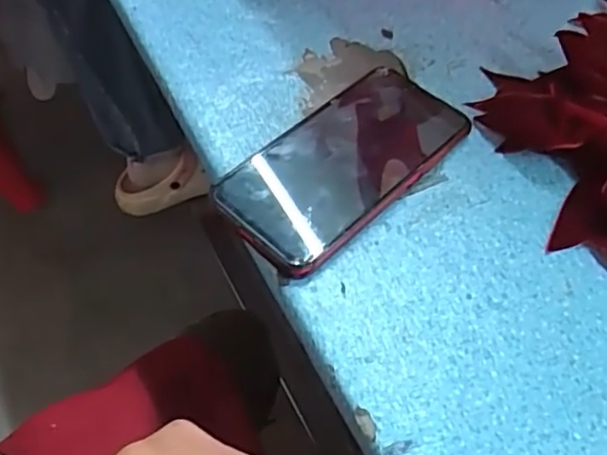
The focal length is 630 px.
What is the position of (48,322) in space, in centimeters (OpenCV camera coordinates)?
(-47.7, 17.8, 117.8)

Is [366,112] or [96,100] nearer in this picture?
[366,112]

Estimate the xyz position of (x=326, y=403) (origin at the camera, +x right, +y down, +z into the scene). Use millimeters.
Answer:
(36, 274, 980)

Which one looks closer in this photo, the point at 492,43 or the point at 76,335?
the point at 492,43

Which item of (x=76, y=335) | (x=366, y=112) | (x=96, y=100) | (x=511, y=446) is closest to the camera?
(x=511, y=446)

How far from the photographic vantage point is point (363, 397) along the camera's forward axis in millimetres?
292

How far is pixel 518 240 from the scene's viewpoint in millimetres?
348

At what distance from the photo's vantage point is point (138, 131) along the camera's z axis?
0.976 m

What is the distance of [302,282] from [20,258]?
100.1cm

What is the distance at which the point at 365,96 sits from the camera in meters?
0.394

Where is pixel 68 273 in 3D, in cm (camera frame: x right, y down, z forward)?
(-43.6, 8.5, 117.1)

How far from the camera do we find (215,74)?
41.1 centimetres

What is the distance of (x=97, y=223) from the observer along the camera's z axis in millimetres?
1145

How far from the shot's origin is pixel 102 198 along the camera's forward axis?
1.134 metres

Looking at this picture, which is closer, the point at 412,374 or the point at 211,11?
the point at 412,374

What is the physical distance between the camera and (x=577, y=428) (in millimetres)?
289

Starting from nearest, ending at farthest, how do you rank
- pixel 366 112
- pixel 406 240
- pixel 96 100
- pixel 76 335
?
pixel 406 240 → pixel 366 112 → pixel 96 100 → pixel 76 335

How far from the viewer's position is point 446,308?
322mm

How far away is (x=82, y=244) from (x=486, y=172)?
3.076 ft

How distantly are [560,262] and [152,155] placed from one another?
30.85 inches

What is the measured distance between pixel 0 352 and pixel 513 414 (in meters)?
1.116

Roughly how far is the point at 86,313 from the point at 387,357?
0.967 m

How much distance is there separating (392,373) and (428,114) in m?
0.167
